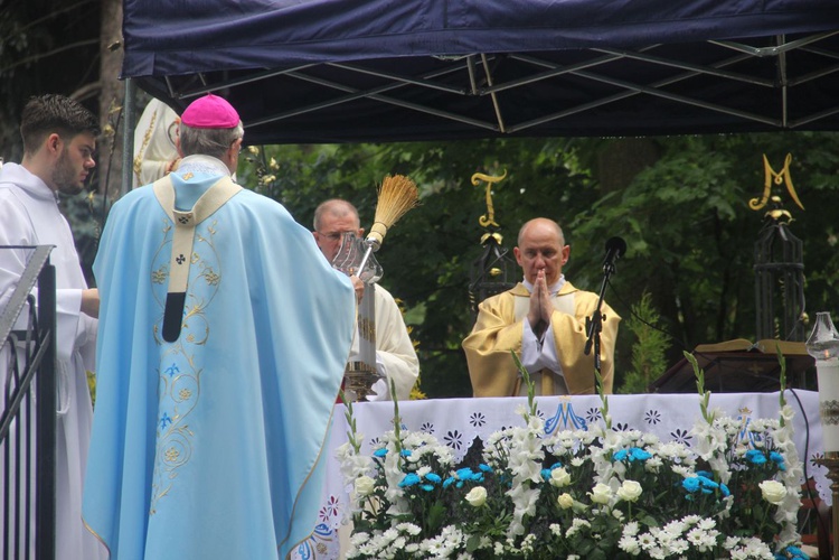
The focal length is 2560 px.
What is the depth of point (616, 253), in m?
10.937
